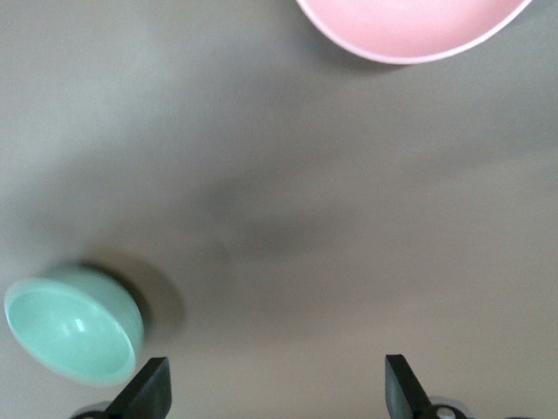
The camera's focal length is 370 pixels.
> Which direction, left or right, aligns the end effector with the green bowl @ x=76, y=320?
left
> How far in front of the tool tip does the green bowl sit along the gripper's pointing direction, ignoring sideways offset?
22.4 cm
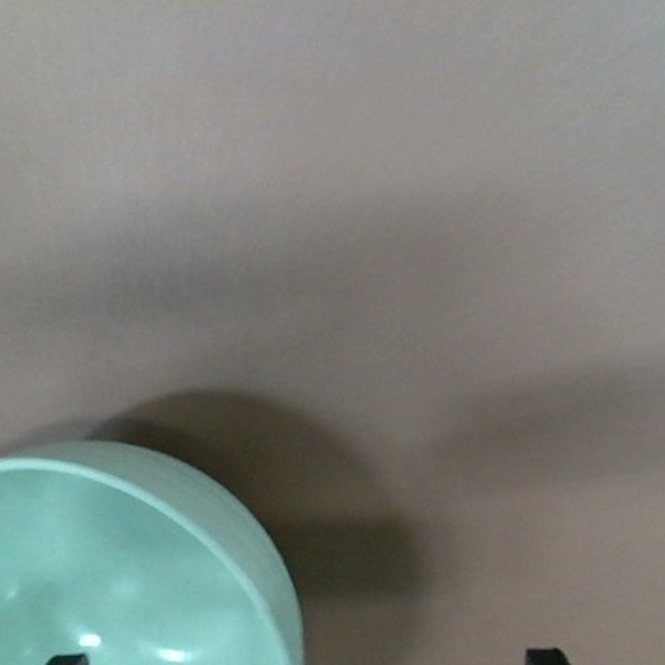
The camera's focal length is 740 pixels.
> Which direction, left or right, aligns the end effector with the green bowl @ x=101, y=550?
left
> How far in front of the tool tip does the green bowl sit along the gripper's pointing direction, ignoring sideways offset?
9.0 cm
